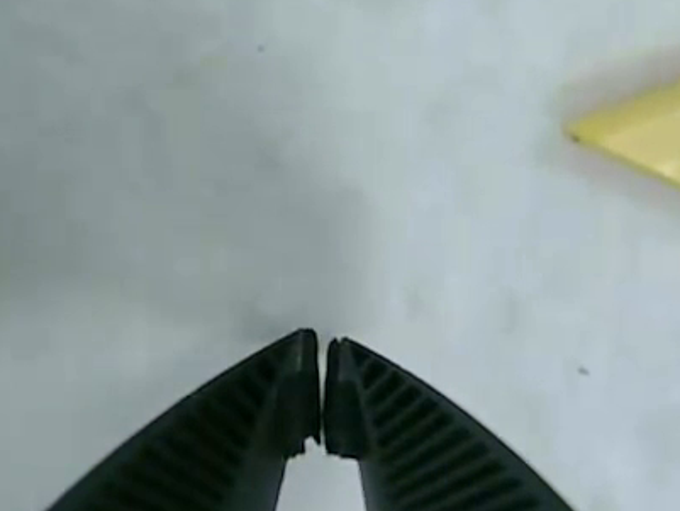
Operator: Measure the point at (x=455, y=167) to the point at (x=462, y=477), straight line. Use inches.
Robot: Straight-line distance, the point at (x=455, y=167) to the point at (x=462, y=477): 1.8 in.
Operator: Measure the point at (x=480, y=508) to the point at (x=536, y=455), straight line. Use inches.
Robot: Straight-line distance, the point at (x=480, y=508) to the point at (x=536, y=455): 2.1 in.
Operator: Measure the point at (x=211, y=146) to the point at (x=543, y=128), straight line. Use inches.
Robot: Straight-line distance, the point at (x=211, y=146) to the point at (x=543, y=128): 1.9 in.
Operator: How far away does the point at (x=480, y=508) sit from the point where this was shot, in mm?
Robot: The distance between the lens and the point at (x=480, y=508) is 90 mm.
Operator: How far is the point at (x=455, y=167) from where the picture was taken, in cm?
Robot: From the lens, the point at (x=455, y=167) is about 11.6 cm away.
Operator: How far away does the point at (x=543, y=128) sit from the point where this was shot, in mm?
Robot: The estimated depth of the point at (x=543, y=128) from the camera is 114 mm.
